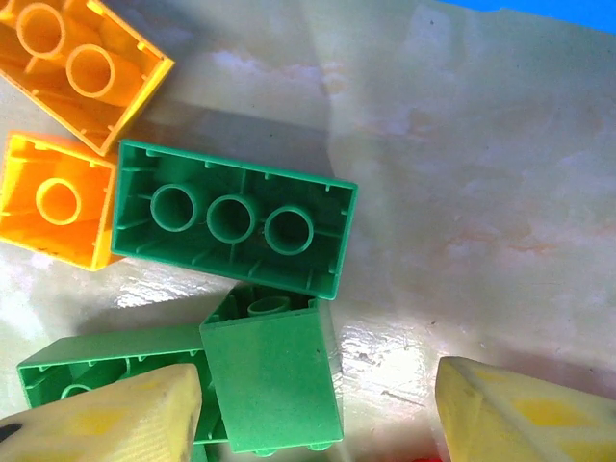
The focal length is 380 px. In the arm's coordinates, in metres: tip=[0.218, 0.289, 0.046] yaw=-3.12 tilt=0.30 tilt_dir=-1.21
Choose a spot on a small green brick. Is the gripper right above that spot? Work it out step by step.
Small green brick: pixel (274, 380)
Going straight down, the gripper lands at: (319, 370)
Offset right in the picture ~ -0.011 m
Offset up in the picture ~ -0.004 m
Picture right, in the arm's axes = (cos(yaw), sin(yaw)) = (cos(-3.12), sin(-3.12)) = (-1.000, -0.022)
Picture up, in the arm's axes = (-sin(yaw), cos(yaw)) = (0.022, -1.000)
Move = offset right * picture right + offset up * picture up = -0.011 * (-1.000, -0.022) + (-0.004) * (0.022, -1.000) = (0.011, 0.004) m
Goal = tip + move = (0.218, 0.289) + (0.011, 0.004) = (0.229, 0.293) m
Length of the move = sqrt(0.011**2 + 0.004**2) = 0.012 m
Lined up (within 0.02 m)? 0.012 < 0.02, so yes
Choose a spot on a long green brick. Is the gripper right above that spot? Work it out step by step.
Long green brick: pixel (230, 219)
Going straight down, the gripper lands at: (319, 370)
Offset right in the picture ~ -0.025 m
Offset up in the picture ~ 0.038 m
Picture right, in the arm's axes = (cos(yaw), sin(yaw)) = (cos(-3.12), sin(-3.12)) = (-1.000, -0.022)
Picture up, in the arm's axes = (-sin(yaw), cos(yaw)) = (0.022, -1.000)
Move = offset right * picture right + offset up * picture up = -0.025 * (-1.000, -0.022) + 0.038 * (0.022, -1.000) = (0.026, -0.037) m
Goal = tip + move = (0.218, 0.289) + (0.026, -0.037) = (0.244, 0.252) m
Length of the move = sqrt(0.026**2 + (-0.037)**2) = 0.045 m
Lined up (within 0.02 m)? 0.045 >= 0.02, so no
